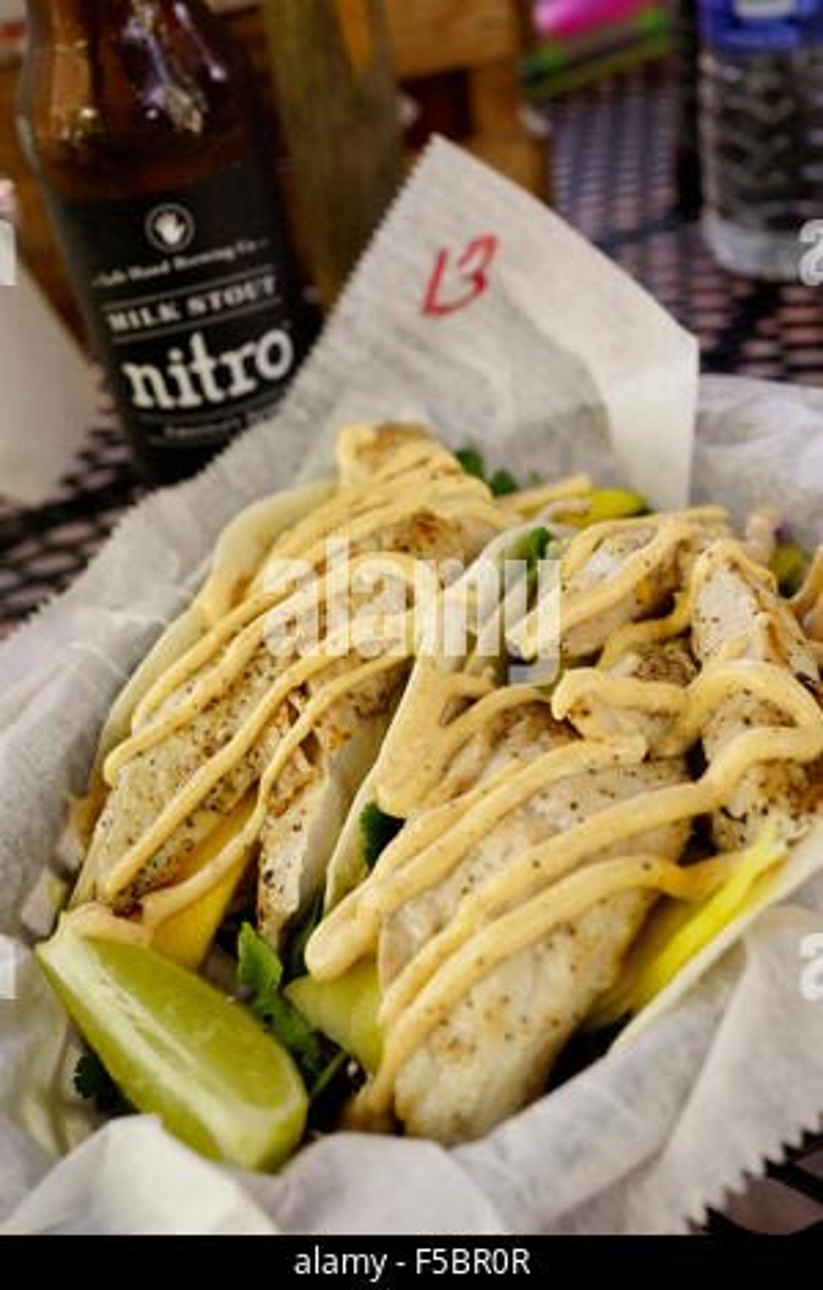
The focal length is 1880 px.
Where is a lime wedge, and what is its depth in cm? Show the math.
Position in the image: (182, 1049)
Endpoints: (53, 940), (294, 1145)
Size in pixels = √((294 − 53)² + (1145 − 940)²) = 316 px
True size ≈ 5.6 cm
Distance from the camera = focal length × true size / size in pixels = 1880 × 5.6 / 316 = 33.3 cm
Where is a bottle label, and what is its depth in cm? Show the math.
Position in the image: (187, 303)
Endpoints: (168, 193), (212, 446)
Size in pixels = √((212 − 168)² + (446 − 193)²) = 257 px
True size ≈ 6.5 cm
Distance from the camera = focal length × true size / size in pixels = 1880 × 6.5 / 257 = 47.5 cm
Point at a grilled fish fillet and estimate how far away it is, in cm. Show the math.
Position in the image: (234, 706)
Endpoints: (135, 909), (448, 454)
Size in pixels = √((448 − 135)² + (909 − 454)²) = 552 px
True size ≈ 11.2 cm
Distance from the camera = focal length × true size / size in pixels = 1880 × 11.2 / 552 = 38.1 cm
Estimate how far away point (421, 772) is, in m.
0.355
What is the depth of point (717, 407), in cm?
45.0
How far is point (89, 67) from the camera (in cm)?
45.2
